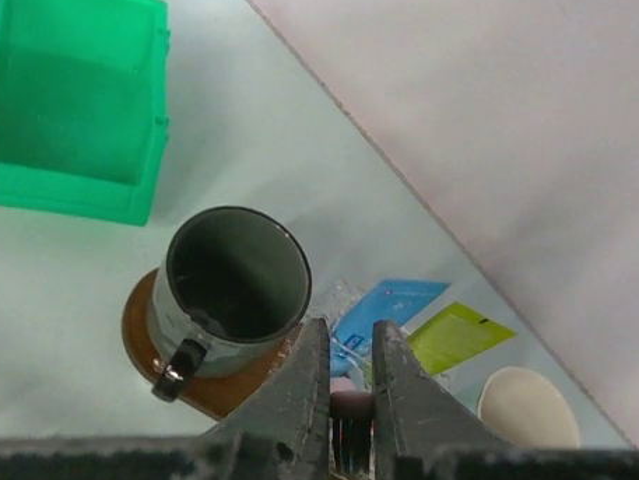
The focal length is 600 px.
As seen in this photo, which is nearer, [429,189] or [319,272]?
[319,272]

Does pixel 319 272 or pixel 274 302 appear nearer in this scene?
pixel 274 302

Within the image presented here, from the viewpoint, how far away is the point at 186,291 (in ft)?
1.40

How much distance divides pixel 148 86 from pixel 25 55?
122 mm

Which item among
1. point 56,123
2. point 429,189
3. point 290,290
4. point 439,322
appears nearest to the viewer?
point 439,322

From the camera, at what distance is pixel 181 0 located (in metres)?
0.62

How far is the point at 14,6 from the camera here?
47.3 cm

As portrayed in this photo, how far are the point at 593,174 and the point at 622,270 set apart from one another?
94 millimetres

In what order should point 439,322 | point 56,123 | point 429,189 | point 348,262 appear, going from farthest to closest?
point 429,189
point 348,262
point 56,123
point 439,322

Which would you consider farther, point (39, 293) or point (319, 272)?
point (319, 272)

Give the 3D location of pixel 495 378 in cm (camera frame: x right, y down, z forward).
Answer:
(11.1, 8.7, 36.8)

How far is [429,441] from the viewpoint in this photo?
0.07 metres

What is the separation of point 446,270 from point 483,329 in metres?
0.24

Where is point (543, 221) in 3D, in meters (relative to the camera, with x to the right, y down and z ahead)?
(0.211, -0.017, 0.555)

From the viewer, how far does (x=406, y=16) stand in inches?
22.07

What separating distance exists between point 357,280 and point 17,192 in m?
0.27

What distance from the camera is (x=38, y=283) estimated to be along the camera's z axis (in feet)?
1.38

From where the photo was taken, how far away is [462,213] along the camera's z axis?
61.2 cm

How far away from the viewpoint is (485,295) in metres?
0.59

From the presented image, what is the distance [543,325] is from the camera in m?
0.60

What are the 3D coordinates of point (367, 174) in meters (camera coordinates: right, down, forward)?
(0.049, -0.065, 0.603)

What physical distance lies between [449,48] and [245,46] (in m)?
0.21

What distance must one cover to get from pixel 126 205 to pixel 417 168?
306mm
